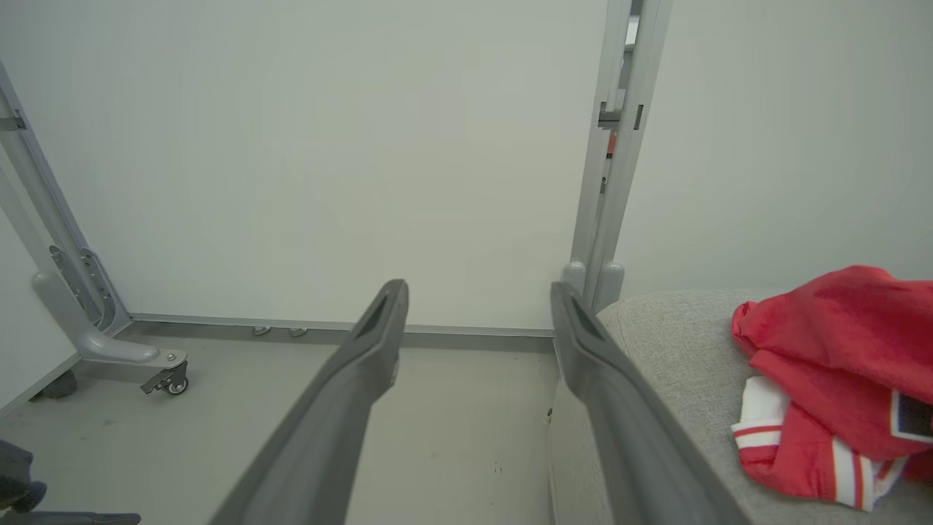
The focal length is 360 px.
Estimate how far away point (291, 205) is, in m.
0.60
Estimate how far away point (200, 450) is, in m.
0.55
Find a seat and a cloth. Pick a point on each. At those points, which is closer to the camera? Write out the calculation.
Seat: pixel (668, 327), depth ≈ 30.9 cm
Cloth: pixel (834, 337), depth ≈ 18.2 cm
Comparison: 18.2 < 30.9
Answer: cloth
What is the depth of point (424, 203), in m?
0.59
